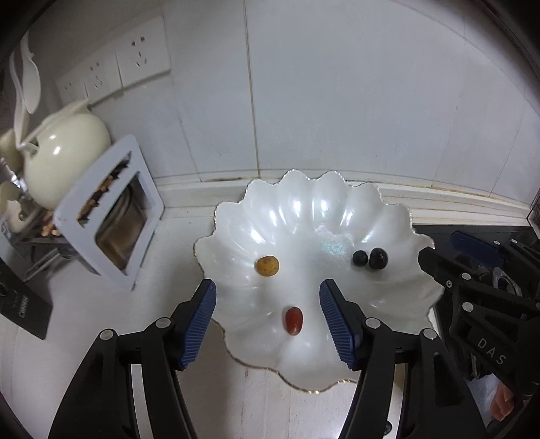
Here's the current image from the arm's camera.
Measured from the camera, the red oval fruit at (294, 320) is 204 mm away.
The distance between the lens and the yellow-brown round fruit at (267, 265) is 247 mm.
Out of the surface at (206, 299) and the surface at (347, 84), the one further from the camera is the surface at (347, 84).
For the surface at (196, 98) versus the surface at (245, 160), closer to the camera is the surface at (196, 98).
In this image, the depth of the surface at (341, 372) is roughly 141 mm.
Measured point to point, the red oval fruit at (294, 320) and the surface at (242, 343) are 67 mm apart.
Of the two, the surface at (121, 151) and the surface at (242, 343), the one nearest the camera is the surface at (242, 343).
